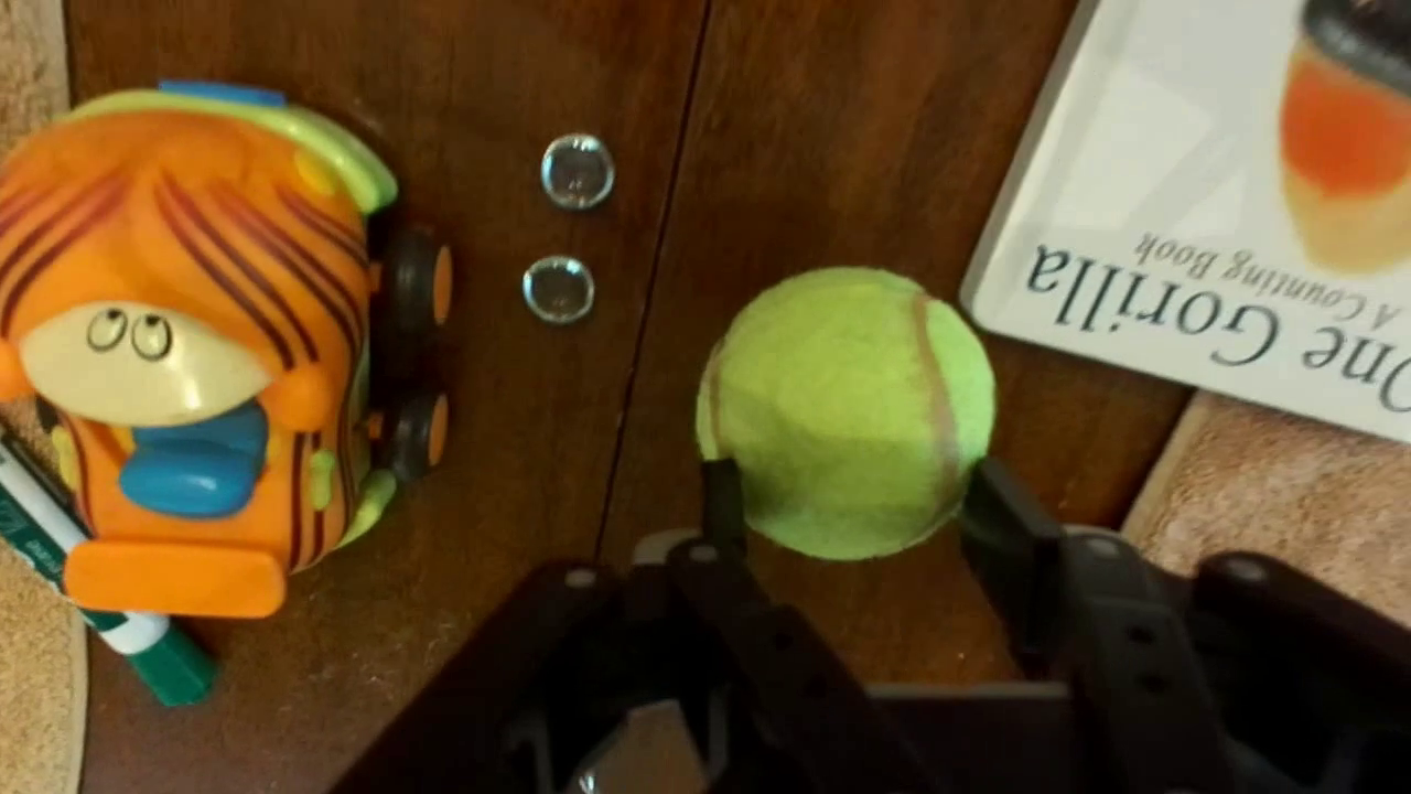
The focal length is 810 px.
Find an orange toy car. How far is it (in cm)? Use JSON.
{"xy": [187, 363], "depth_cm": 16.4}
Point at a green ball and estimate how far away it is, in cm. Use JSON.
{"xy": [842, 408], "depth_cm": 14.8}
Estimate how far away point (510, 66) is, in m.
0.203
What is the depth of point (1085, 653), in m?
0.096
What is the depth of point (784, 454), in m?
0.152
